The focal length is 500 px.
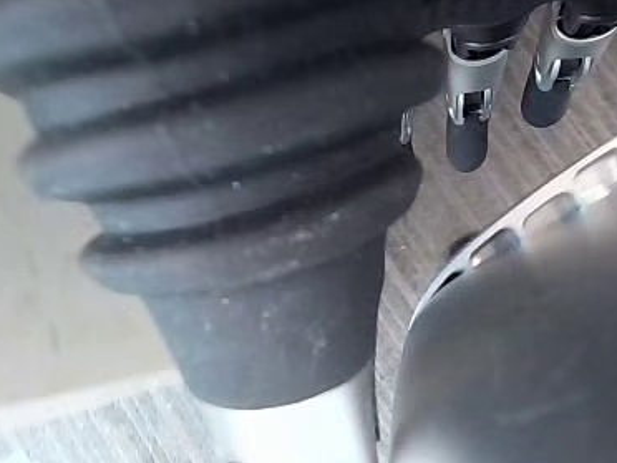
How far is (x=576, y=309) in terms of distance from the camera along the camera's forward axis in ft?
0.28

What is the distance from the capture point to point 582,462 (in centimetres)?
6.4

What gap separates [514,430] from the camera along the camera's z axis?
7.2 centimetres

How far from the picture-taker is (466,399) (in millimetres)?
79

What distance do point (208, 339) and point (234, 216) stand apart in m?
0.02

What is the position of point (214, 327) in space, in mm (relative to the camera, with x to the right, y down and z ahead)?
(-11, 12, 60)

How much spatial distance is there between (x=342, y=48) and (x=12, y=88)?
1.32 inches

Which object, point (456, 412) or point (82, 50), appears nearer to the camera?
point (82, 50)

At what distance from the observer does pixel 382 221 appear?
61 mm

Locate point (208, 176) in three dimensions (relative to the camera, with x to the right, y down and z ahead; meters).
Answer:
(-0.010, -0.005, 0.052)

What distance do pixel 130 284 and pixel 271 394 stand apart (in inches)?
0.89

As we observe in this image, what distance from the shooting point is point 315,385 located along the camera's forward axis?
64 millimetres

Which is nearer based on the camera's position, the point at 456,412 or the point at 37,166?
the point at 37,166

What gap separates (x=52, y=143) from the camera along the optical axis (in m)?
0.05

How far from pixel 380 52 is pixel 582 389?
58 millimetres

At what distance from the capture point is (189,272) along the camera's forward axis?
0.06 metres

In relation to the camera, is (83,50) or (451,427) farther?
(451,427)

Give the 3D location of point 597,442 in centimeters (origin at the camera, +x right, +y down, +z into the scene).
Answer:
(4.0, 2.9, 6.6)

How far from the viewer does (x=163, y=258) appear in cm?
5.5

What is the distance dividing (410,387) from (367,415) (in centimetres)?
2.0
